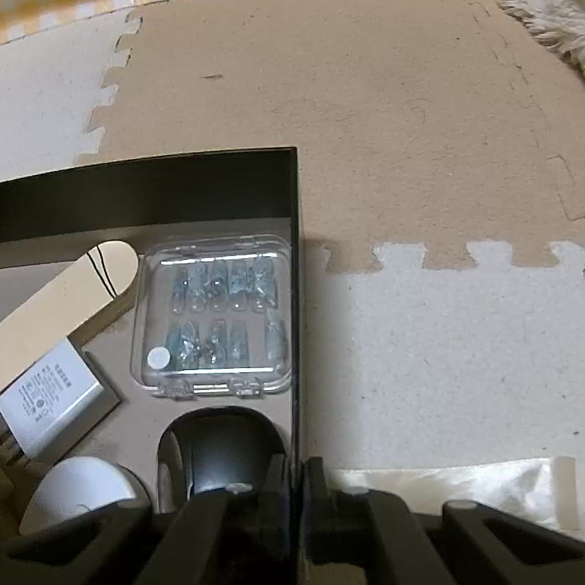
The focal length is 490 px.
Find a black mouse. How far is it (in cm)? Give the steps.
Location: (209, 450)
Endpoints: (158, 467), (280, 436)
Apparent span = √((280 - 158)² + (467 - 436)²) = 126 px
Actual span ≈ 4.8 cm
Depth = focal length · actual span / apparent span = 490 · 4.8 / 126 = 18.7 cm
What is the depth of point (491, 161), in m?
0.257
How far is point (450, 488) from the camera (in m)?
0.190
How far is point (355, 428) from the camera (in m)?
0.206
